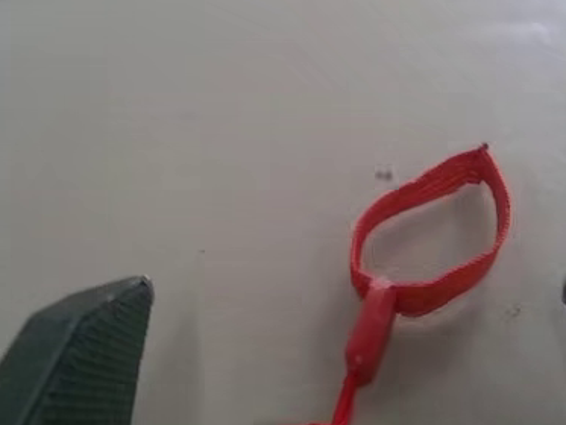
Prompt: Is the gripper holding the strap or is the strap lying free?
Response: Lying free

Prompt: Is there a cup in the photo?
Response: No

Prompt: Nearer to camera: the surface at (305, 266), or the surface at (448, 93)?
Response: The surface at (305, 266).

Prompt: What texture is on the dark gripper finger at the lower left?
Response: Fine parallel ridges

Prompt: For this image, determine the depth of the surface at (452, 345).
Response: Roughly 11.2 centimeters.

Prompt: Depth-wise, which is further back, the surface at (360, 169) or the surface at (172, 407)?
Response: The surface at (360, 169).

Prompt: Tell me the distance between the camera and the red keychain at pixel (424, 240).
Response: Roughly 12.9 centimeters.

